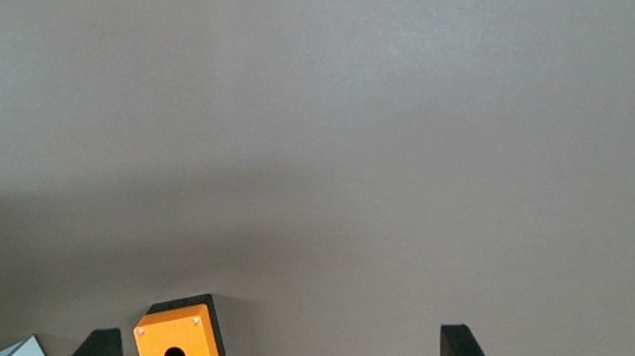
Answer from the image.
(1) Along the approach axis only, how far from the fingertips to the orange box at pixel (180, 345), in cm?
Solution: 36.9 cm in the pointing direction.
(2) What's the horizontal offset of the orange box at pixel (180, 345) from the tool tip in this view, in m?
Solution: 0.127 m to the left, more or less.
